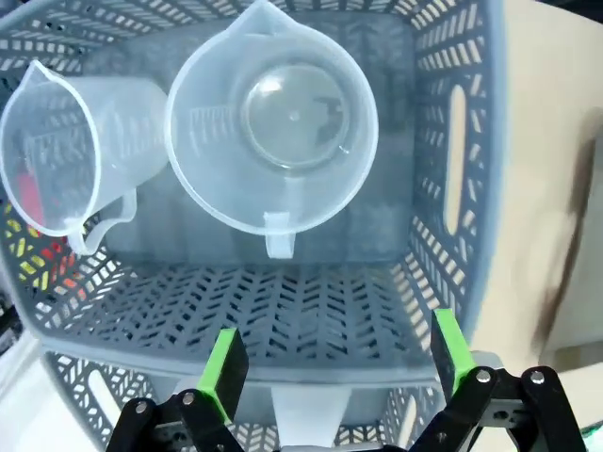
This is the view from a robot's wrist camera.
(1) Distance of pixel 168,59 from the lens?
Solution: around 9.1 inches
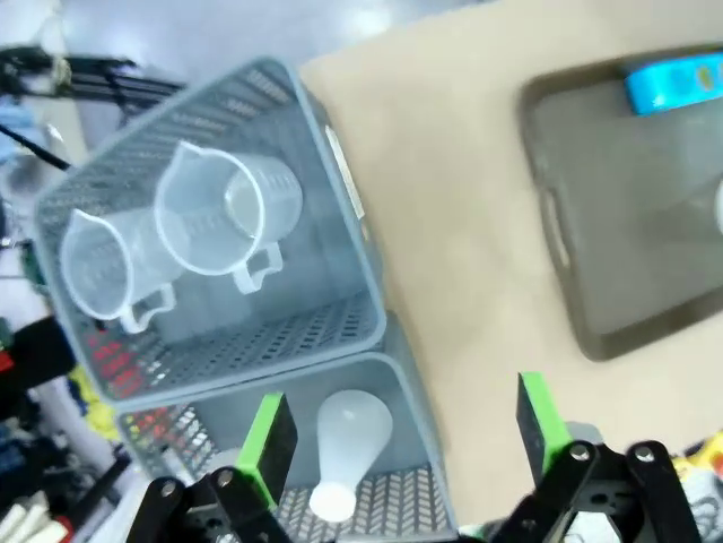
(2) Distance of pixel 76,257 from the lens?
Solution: around 13.1 inches
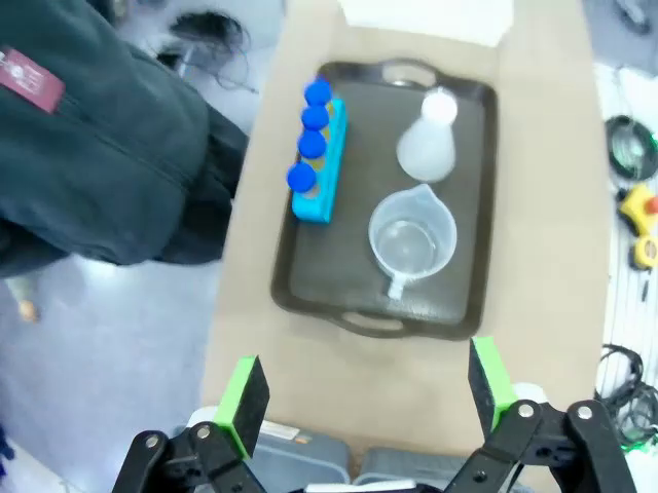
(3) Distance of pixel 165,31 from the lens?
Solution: around 68.8 inches
